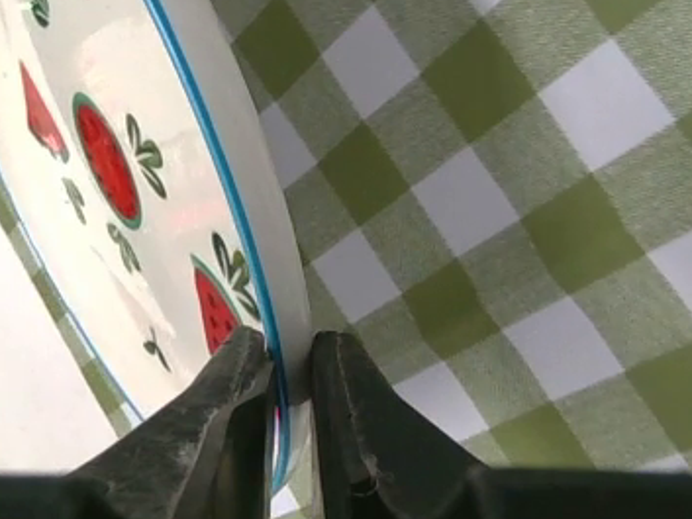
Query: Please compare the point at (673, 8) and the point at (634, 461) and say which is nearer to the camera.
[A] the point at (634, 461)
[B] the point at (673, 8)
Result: [B]
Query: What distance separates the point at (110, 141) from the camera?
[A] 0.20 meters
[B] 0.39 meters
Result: [A]
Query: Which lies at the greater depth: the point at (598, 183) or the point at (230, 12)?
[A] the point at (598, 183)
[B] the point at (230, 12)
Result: [B]
